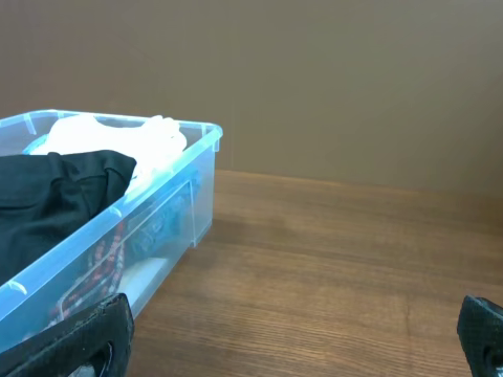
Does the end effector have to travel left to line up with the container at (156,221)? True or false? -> True.
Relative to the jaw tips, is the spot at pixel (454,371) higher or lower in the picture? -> Lower.
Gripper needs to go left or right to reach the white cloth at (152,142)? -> Left.
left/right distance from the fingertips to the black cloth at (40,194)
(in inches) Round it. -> 8 inches to the left.
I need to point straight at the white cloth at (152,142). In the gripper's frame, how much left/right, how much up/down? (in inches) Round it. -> 7 inches to the left, 2 inches down.
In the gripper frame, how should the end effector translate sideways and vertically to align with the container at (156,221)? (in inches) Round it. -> 6 inches to the left, 4 inches down.
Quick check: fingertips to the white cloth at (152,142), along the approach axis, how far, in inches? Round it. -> 12 inches.
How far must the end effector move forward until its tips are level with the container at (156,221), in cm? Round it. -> 21 centimeters.
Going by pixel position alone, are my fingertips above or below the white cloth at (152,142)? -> Below.
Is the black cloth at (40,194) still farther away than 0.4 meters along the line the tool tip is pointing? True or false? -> False.
